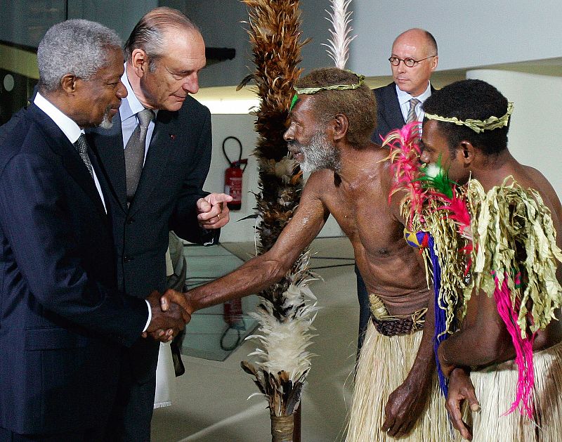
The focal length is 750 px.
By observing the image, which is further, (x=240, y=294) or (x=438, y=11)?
(x=438, y=11)

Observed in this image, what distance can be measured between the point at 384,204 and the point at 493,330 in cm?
68

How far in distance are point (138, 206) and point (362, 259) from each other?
2.31ft

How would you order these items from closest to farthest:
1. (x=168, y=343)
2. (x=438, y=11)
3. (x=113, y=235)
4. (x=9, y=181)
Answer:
(x=9, y=181), (x=113, y=235), (x=168, y=343), (x=438, y=11)

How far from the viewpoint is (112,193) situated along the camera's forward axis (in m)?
2.23

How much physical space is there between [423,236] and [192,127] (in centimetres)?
102

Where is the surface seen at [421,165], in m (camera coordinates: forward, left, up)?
(1.73, -0.33, 0.13)

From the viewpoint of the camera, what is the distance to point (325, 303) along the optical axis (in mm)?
6418

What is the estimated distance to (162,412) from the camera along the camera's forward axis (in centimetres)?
385

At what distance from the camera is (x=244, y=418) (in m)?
3.75

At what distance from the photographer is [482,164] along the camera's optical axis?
1.69 m

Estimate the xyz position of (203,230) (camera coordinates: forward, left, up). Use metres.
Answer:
(2.49, 0.26, -0.03)

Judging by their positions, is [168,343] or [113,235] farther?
[168,343]

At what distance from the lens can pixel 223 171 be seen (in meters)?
10.3

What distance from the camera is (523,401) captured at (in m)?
1.69

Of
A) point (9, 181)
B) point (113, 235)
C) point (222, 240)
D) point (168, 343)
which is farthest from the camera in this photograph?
point (222, 240)

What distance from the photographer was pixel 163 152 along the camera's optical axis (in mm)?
2348

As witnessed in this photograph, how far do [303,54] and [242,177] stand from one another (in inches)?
121

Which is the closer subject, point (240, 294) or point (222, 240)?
point (240, 294)

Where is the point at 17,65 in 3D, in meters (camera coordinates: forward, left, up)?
(5.89, 2.07, 1.22)

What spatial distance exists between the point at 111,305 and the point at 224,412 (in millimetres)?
2093

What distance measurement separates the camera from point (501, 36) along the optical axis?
5.31 m

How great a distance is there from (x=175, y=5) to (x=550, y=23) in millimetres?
5581
